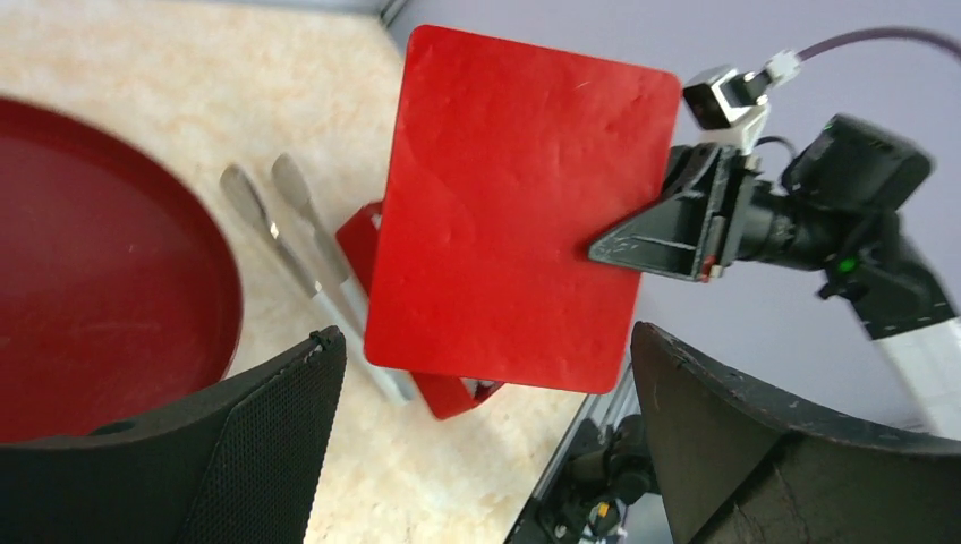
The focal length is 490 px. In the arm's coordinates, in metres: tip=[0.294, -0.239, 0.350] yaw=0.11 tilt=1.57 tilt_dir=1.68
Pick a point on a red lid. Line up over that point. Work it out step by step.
Red lid: at (121, 305)
Spot straight below the gripper: (181, 526)
Error right in the image ≈ -0.098 m
Error up in the image ≈ 0.139 m
Image right, in the arm's axes = (cos(yaw), sin(yaw)) = (cos(0.11), sin(0.11)) = (0.994, 0.110)
Image up, in the arm's axes = (-sin(yaw), cos(yaw)) = (-0.110, 0.994)
Move = error right × image right + error up × image up = -0.098 × (0.994, 0.110) + 0.139 × (-0.110, 0.994) = (-0.113, 0.127) m
Target = tip + move = (0.294, -0.239) + (-0.113, 0.127) = (0.181, -0.112) m
Distance to move = √((-0.113)² + 0.127²) = 0.170 m
Lined up already (within 0.02 m)? 0.170 ≥ 0.02, so no
